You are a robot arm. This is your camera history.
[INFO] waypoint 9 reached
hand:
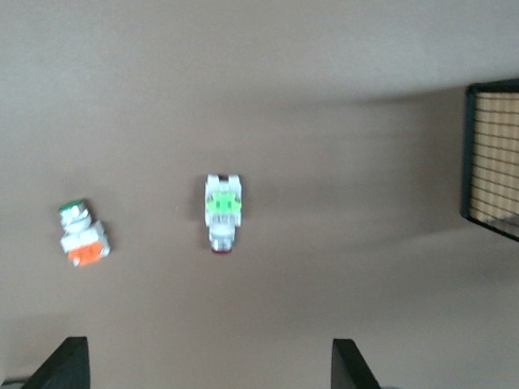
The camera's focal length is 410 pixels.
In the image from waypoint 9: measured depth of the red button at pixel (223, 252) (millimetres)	468
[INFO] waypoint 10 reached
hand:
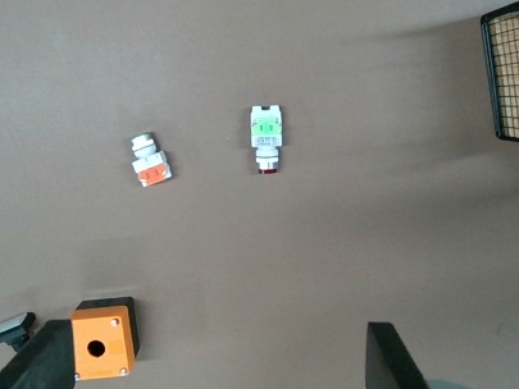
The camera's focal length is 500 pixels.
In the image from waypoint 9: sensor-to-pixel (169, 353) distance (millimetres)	489
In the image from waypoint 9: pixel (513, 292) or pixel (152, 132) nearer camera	pixel (152, 132)
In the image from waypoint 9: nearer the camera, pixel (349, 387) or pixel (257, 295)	pixel (349, 387)
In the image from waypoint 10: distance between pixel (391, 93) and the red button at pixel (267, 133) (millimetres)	168
